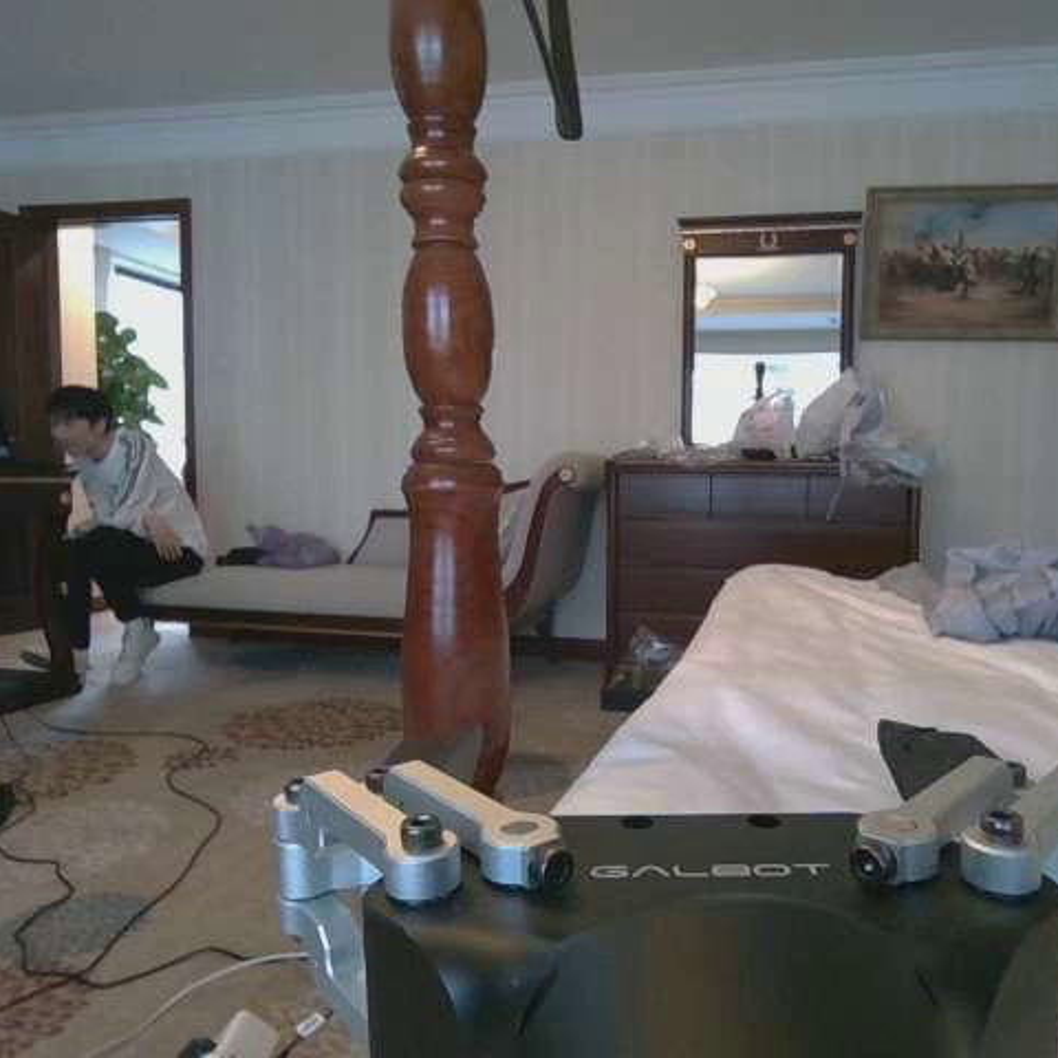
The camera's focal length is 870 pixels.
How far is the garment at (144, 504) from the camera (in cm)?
319.4
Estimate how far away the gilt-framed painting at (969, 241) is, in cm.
346.9
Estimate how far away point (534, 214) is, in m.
3.803
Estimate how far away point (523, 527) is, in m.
3.144
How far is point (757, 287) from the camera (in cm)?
361.4
